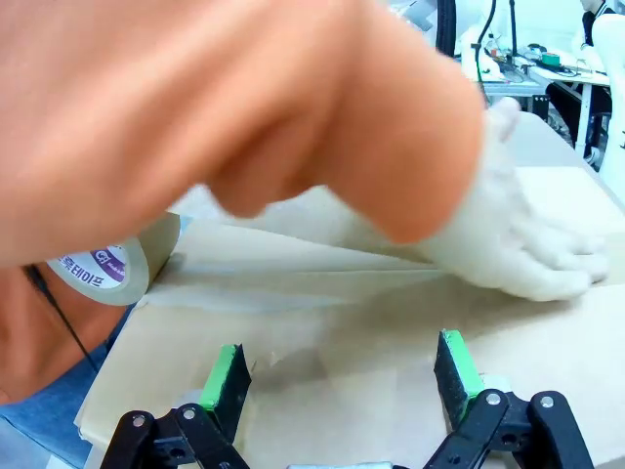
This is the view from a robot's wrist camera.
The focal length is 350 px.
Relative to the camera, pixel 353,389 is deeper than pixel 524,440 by 0.052 m.
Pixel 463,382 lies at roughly 0.099 m from the camera.
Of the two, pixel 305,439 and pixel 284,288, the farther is pixel 284,288.
